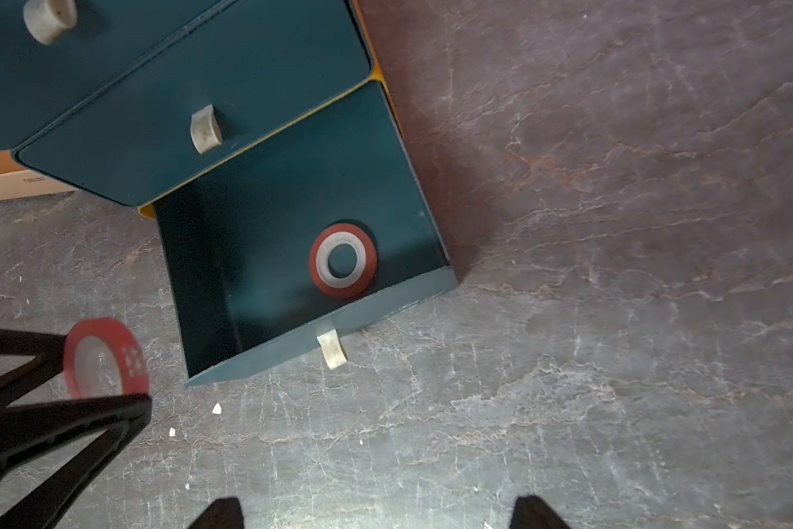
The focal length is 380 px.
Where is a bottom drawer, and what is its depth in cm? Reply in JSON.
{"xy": [244, 221], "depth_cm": 32.4}
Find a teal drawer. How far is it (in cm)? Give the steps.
Position in the image: (274, 56)
Edges: (57, 177), (351, 12)
Size in the image = sqrt((351 - 57)**2 + (177 - 12)**2) = 337 px
Physical size ~ 18.4 cm
Depth = focal length * physical size / size in the image = 380 * 18.4 / 337 = 20.7 cm
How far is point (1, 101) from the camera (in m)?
0.173
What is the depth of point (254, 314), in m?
0.310
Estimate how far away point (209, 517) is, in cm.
8.4
